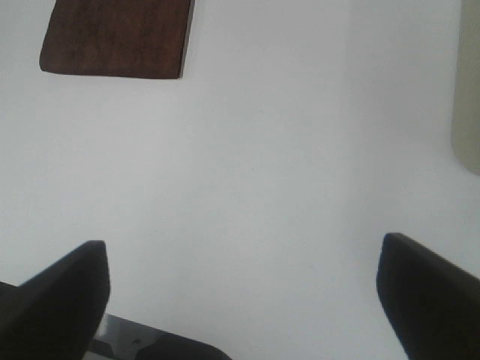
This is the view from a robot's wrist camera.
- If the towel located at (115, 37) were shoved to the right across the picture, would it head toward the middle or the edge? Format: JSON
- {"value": "the middle"}
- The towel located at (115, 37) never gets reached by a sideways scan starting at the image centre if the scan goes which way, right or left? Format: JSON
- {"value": "right"}
